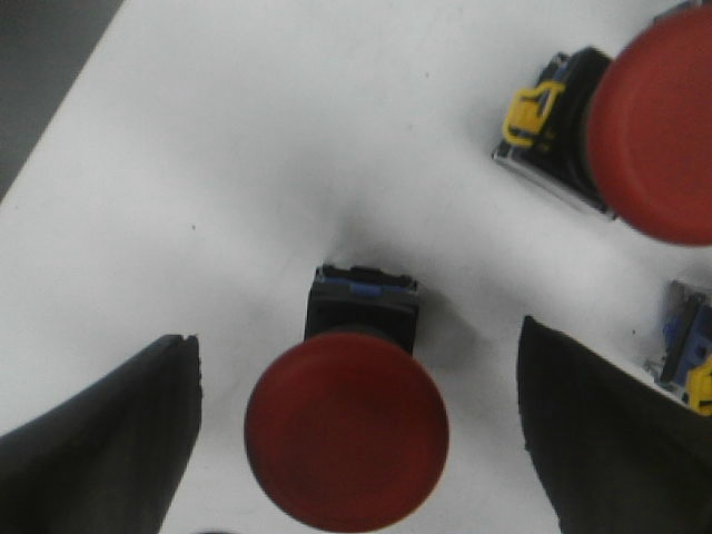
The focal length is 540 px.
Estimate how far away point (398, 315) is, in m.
0.137
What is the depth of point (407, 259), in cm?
17.0
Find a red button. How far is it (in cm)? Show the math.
Location: (347, 425)
Edges: (249, 398), (442, 398)
Size in the image = 442 − 249 = 193 px
Real size ≈ 3.6 cm
Depth = focal length × real size / size in the image = 540 × 3.6 / 193 = 10.1 cm
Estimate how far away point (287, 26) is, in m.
0.160
